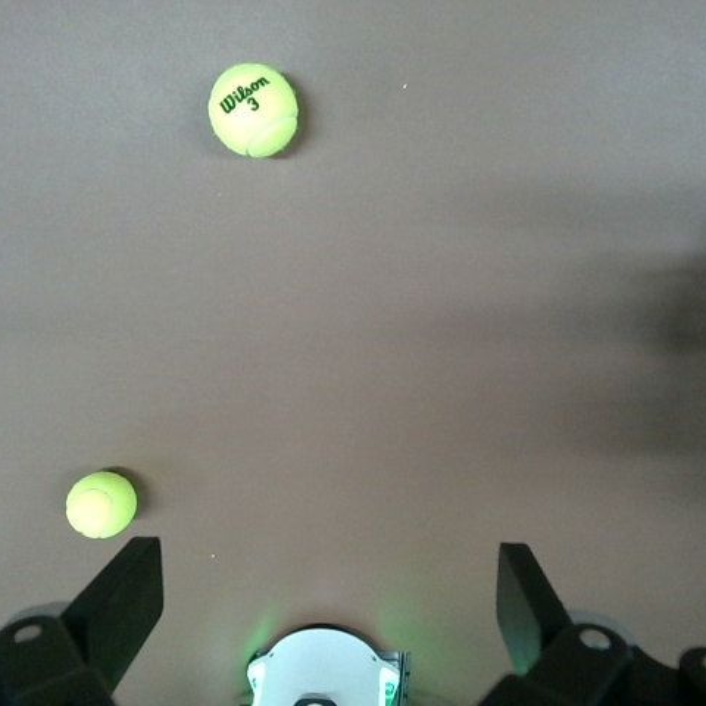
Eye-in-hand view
### Distance the end effector must still advance to come level with the ball at column 252, row 103? Give it in cm.
27.8 cm

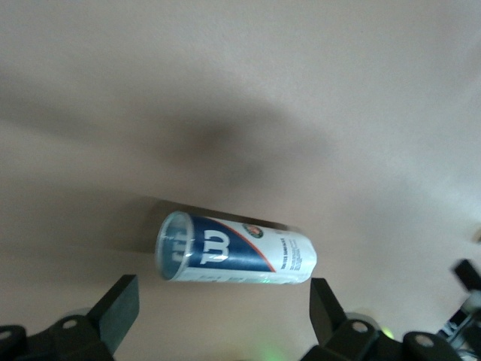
### Distance the end effector must still advance to come level with the can at column 198, row 248? Give it in cm.
11.3 cm

